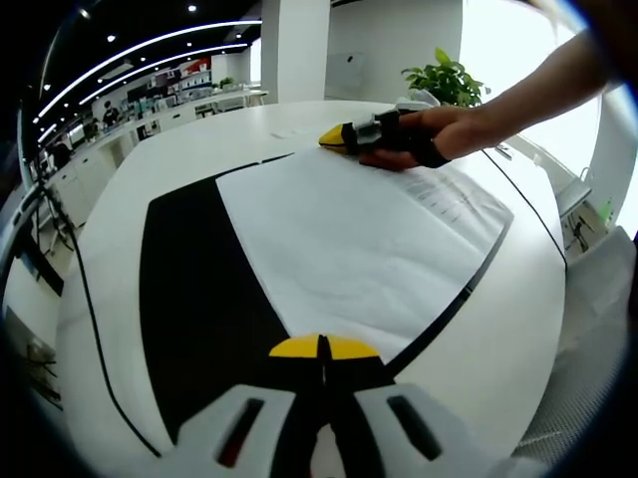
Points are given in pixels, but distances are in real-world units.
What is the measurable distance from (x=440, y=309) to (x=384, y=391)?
0.332 feet

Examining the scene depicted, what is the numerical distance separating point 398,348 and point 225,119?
823mm

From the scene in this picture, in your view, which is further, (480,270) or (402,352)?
(480,270)

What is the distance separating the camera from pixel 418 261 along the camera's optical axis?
16.5 centimetres

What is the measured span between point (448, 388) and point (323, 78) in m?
3.253

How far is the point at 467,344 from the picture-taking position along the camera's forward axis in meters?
0.114

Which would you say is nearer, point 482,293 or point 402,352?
point 402,352

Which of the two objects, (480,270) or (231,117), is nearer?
(480,270)

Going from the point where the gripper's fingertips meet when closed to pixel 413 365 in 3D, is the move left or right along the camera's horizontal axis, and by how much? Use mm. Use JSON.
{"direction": "right", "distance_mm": 55}

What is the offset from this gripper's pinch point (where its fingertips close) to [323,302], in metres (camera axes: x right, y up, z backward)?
(-0.002, 0.015, -0.024)

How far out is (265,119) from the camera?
1.859ft

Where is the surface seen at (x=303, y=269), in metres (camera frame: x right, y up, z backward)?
(-0.014, -0.023, -0.160)

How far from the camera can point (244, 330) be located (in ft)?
0.402

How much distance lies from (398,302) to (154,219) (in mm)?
281

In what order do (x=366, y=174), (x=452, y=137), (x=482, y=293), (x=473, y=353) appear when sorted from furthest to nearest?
(x=366, y=174), (x=452, y=137), (x=482, y=293), (x=473, y=353)

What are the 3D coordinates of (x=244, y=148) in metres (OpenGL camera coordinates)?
(-0.148, 0.173, -0.358)

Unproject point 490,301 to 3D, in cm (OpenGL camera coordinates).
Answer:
(15.4, -5.7, -13.9)

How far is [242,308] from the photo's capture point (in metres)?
0.134

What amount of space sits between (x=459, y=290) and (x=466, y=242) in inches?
2.51

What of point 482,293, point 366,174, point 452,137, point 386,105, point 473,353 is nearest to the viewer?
point 473,353

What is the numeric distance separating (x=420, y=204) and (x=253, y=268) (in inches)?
7.50

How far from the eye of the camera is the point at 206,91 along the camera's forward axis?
9.991ft

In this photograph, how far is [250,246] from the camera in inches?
6.95

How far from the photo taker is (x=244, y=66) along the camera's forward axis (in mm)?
4418

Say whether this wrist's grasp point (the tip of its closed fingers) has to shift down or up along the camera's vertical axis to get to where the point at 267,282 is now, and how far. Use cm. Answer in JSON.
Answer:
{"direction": "up", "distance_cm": 2.6}

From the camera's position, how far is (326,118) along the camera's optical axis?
22.66 inches

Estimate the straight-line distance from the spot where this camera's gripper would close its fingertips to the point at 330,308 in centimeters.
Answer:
2.4
